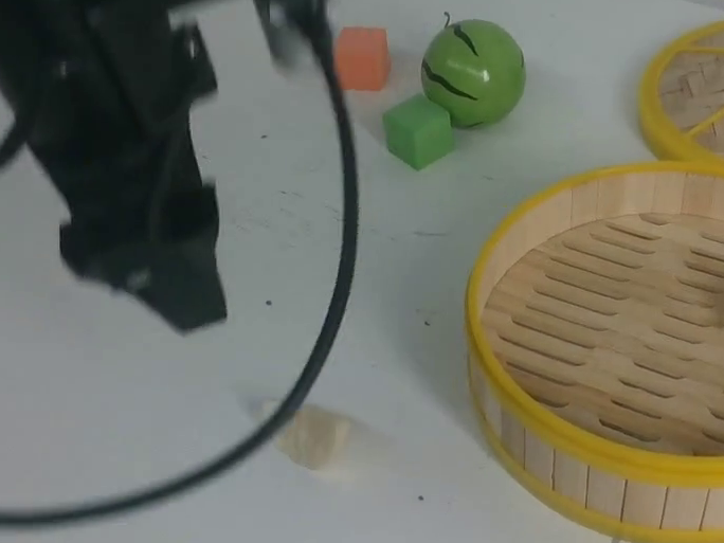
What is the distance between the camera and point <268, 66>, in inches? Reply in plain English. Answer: Estimated at 32.0 in.
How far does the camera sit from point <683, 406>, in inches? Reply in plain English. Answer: Roughly 18.7 in.
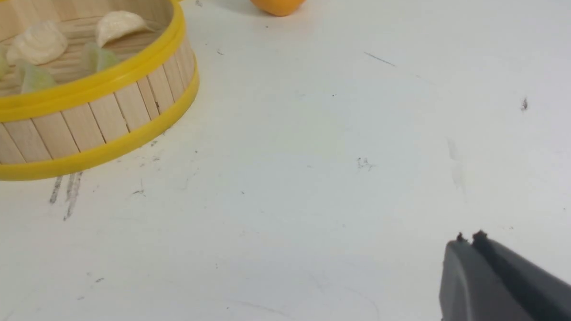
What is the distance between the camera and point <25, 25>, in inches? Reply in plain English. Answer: Estimated at 17.5 in.
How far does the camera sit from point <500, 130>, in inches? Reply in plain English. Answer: Roughly 12.8 in.
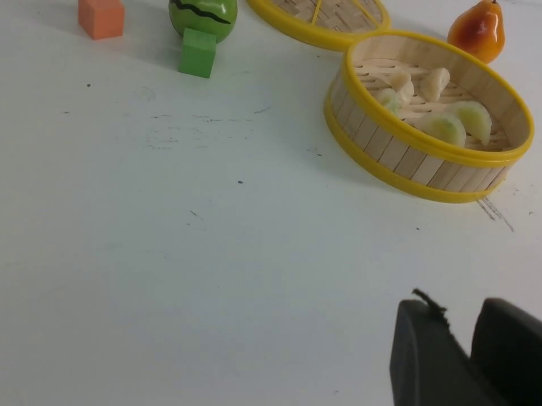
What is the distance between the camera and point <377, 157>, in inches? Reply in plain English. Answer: Estimated at 20.6 in.
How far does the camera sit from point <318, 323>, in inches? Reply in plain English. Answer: Roughly 15.6 in.
